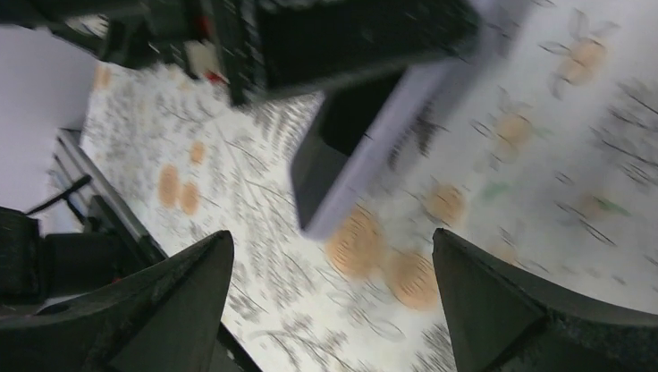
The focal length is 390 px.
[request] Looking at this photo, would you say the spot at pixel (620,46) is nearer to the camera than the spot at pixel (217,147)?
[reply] Yep
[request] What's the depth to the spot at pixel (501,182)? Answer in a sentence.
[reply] The range from the camera to the spot at pixel (501,182) is 16.1 cm.
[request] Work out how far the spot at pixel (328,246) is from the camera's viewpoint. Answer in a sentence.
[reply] The spot at pixel (328,246) appears at a camera distance of 22.2 cm.
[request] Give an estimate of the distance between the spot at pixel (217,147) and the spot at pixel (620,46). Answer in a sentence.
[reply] The direct distance between the spot at pixel (217,147) and the spot at pixel (620,46) works out to 25.5 cm.
